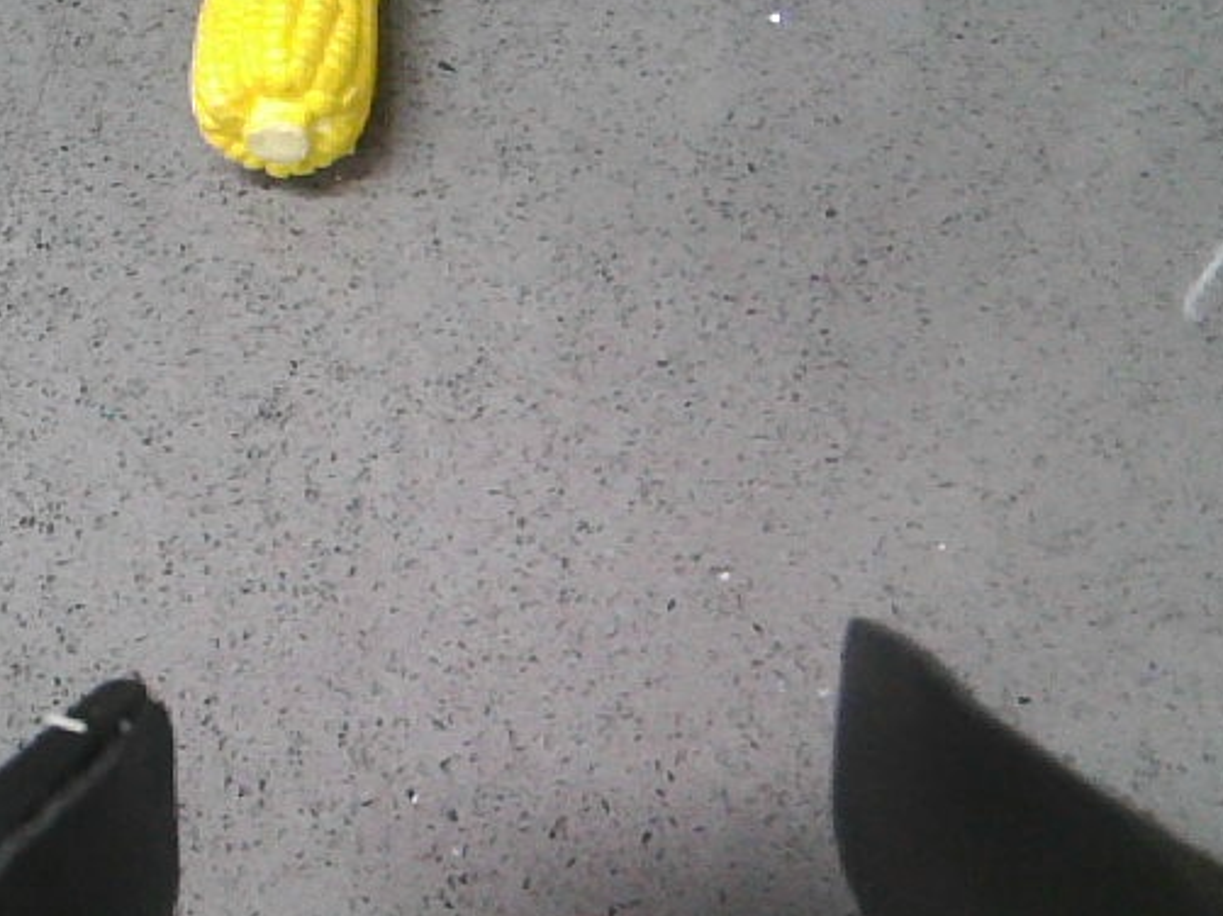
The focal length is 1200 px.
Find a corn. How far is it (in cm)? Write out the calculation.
Position in the image: (283, 74)
Endpoints: (198, 20), (375, 27)
Span in pixels = √((375 - 198)² + (27 - 20)²) = 177 px
Real span ≈ 4.9 cm
Distance from the camera = focal length · real span / span in pixels = 1200 · 4.9 / 177 = 33.2 cm
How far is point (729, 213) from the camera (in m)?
0.34
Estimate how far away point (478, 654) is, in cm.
27.8
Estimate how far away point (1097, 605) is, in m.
0.28
